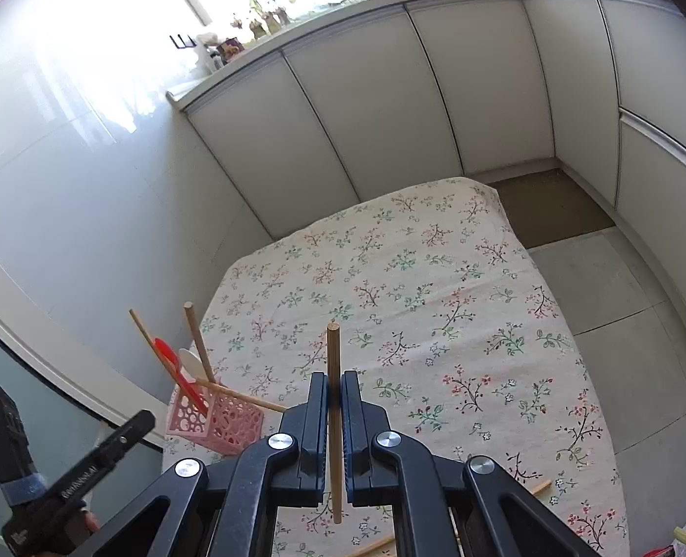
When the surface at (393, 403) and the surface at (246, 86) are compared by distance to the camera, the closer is the surface at (393, 403).
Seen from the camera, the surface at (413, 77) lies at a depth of 77.5 cm.
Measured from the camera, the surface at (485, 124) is 85.6 cm away.
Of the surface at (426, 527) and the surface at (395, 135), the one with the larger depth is the surface at (395, 135).
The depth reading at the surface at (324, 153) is 98.1 cm.
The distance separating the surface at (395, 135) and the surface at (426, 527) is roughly 103.9 cm.
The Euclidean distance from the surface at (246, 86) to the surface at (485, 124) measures 80.2 cm.
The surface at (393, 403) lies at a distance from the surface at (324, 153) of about 88.2 cm.
